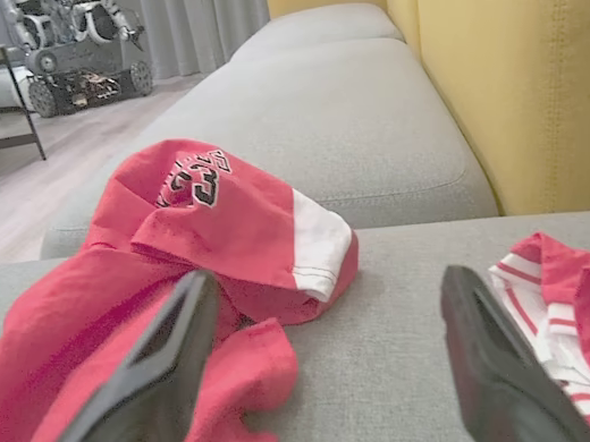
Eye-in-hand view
(1) depth from camera for pixel (3, 249)
(Unit: cm)
Solution: 154.6
(2) What is the distance between the camera and pixel (497, 329)? (Unit: cm)
Solution: 8.8
(3) Find the distance between pixel (555, 67) and the camera. (Unit: cm)
Solution: 50.7
(4) How much distance separates the camera from pixel (533, 435)? (Unit: cm)
Solution: 6.9
(5) Tell me how far into the scene pixel (521, 22) sits, measured from the camera. (Unit: cm)
Solution: 53.8
(6) Work out how far pixel (510, 240) is from pixel (555, 67). (Unit: cm)
Solution: 21.6
(7) Please determine how far apart pixel (521, 22) and pixel (313, 44) are. (Unit: cm)
Solution: 112.4
(8) Pixel (313, 44) — depth? (Unit: cm)
Solution: 160.7
